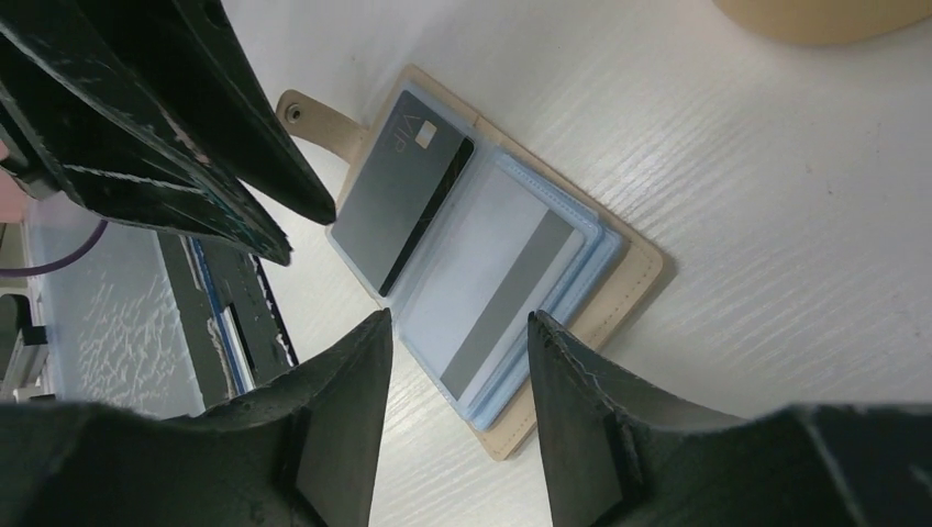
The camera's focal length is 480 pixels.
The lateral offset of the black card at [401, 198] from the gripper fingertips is 2.7 centimetres left.
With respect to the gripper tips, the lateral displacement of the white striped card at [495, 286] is 1.4 centimetres right.
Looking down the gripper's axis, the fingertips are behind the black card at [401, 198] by 8.4 centimetres.
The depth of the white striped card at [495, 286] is 18.6 centimetres.
